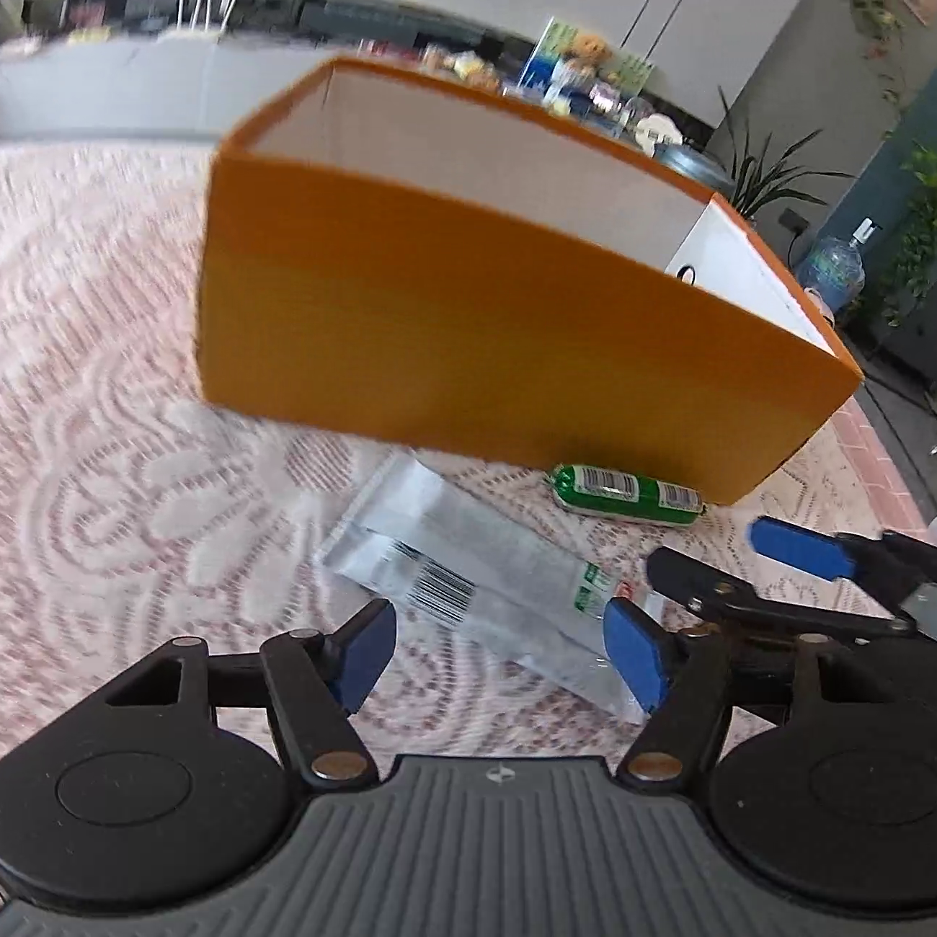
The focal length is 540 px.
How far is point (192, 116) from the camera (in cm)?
107.0
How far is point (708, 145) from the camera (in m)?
1.61
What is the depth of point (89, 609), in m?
0.14
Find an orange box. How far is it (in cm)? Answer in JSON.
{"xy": [431, 261], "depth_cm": 16.0}
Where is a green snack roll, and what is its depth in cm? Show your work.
Pixel: (603, 492)
Edge pixels: (622, 518), (630, 474)
Apparent size = sqrt((630 - 622)^2 + (518 - 474)^2) = 45 px
Actual size: about 2.0 cm
Depth = focal length * actual size / apparent size = 540 * 2.0 / 45 = 24.0 cm
